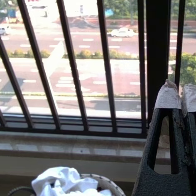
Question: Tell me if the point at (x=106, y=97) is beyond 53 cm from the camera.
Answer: yes

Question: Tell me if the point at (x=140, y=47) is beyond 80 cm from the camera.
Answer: yes

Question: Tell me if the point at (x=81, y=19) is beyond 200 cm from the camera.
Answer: no

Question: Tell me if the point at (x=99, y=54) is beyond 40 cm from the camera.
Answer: yes

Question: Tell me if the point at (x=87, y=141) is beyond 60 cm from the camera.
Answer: yes

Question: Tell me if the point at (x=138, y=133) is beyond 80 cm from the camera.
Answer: yes

